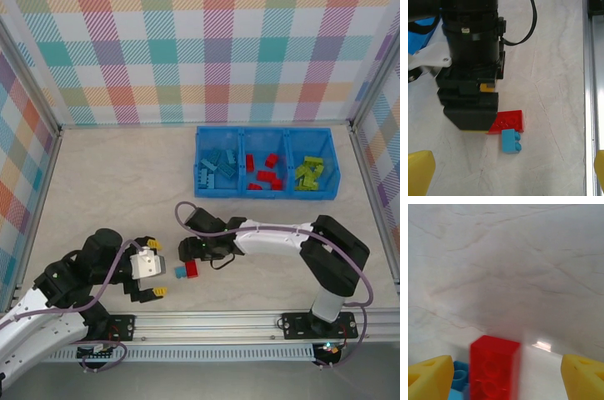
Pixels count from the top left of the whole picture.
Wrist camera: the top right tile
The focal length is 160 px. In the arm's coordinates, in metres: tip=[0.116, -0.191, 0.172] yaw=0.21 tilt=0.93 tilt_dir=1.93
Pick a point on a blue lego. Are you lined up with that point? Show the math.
Blue lego: at (510, 141)
Where the gripper would land, going straight down: (536, 170)
Offset right in the picture: about -0.032 m
Offset up in the picture: about 0.037 m
Picture right, in the arm's axes = (cos(yaw), sin(yaw)) = (cos(0.21), sin(0.21)) = (0.978, 0.208)
Picture up, in the arm's axes = (-sin(yaw), cos(yaw)) = (-0.208, 0.978)
Move = offset right * picture right + offset up * picture up = -0.032 * (0.978, 0.208) + 0.037 * (-0.208, 0.978) = (-0.039, 0.030) m
Target = tip + move = (0.116, -0.191) + (-0.039, 0.030) = (0.077, -0.161) m
Length of the move = sqrt((-0.039)^2 + 0.030^2) = 0.049 m
Lined up (within 0.02 m)? 0.049 >= 0.02, so no
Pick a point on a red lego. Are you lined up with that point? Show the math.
Red lego: at (509, 121)
Where the gripper would land, going straight down: (536, 170)
Offset right in the picture: about -0.036 m
Offset up in the picture: about 0.069 m
Picture right, in the arm's axes = (cos(yaw), sin(yaw)) = (cos(0.21), sin(0.21)) = (0.978, 0.208)
Picture up, in the arm's axes = (-sin(yaw), cos(yaw)) = (-0.208, 0.978)
Move = offset right * picture right + offset up * picture up = -0.036 * (0.978, 0.208) + 0.069 * (-0.208, 0.978) = (-0.050, 0.060) m
Target = tip + move = (0.116, -0.191) + (-0.050, 0.060) = (0.066, -0.131) m
Length of the move = sqrt((-0.050)^2 + 0.060^2) = 0.078 m
Lined up (within 0.02 m)? 0.078 >= 0.02, so no
